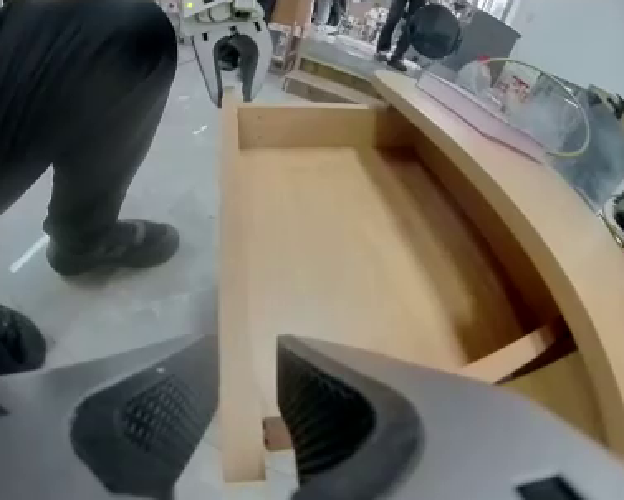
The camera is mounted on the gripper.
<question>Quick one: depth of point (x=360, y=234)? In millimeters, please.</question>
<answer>It's roughly 265 mm from the lens.</answer>
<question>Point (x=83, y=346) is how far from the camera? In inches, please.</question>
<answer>I'd estimate 13.6 in.</answer>
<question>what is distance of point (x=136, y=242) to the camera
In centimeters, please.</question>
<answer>It's 44.3 cm away.</answer>
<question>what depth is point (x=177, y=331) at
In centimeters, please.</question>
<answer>About 44.5 cm.</answer>
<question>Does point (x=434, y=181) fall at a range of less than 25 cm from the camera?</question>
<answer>no</answer>
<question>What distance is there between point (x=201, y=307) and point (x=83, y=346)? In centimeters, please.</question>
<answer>It comes to 25.6 cm.</answer>
